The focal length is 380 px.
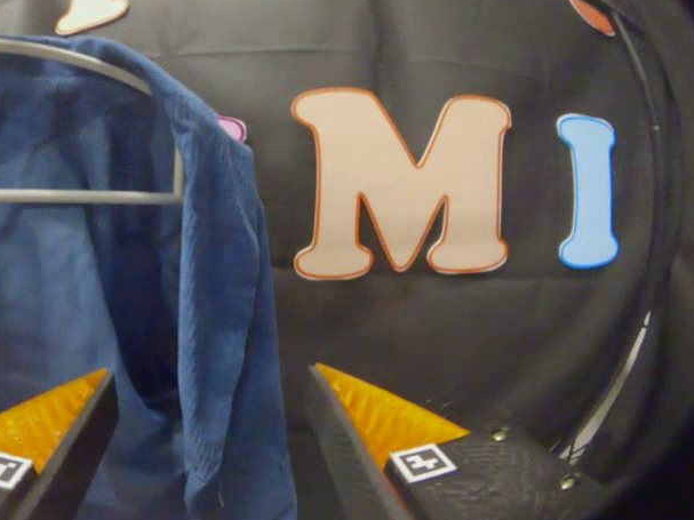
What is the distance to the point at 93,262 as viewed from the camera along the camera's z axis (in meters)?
0.16

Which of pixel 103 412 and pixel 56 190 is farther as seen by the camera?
pixel 56 190

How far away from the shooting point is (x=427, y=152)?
1.659 ft

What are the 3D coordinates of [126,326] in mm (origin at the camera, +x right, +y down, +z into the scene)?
(-133, 51, 193)

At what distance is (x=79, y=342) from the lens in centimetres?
15.8

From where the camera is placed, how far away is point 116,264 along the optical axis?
0.18 m

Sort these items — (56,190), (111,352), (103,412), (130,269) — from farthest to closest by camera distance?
1. (130,269)
2. (111,352)
3. (56,190)
4. (103,412)

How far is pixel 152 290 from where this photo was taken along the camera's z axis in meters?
0.21

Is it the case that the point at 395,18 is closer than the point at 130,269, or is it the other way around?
the point at 130,269

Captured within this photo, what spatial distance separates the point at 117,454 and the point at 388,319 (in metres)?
0.44

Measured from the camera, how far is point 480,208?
0.54 meters

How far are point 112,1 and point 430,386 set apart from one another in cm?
99.6

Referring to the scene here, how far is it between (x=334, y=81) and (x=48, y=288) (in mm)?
490

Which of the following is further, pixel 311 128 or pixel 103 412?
pixel 311 128

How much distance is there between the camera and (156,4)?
0.43 metres

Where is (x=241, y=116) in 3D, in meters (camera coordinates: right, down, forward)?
(-0.143, -0.241, 0.481)

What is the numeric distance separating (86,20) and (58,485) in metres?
0.80

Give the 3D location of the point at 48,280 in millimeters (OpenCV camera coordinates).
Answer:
(-155, 17, 145)

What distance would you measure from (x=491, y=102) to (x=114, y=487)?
2.278 ft

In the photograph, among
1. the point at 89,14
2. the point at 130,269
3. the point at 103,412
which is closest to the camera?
the point at 103,412

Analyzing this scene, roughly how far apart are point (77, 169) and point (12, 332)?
116 mm

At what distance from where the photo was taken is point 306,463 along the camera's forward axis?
611 millimetres

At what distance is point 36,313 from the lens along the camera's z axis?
5.62 inches
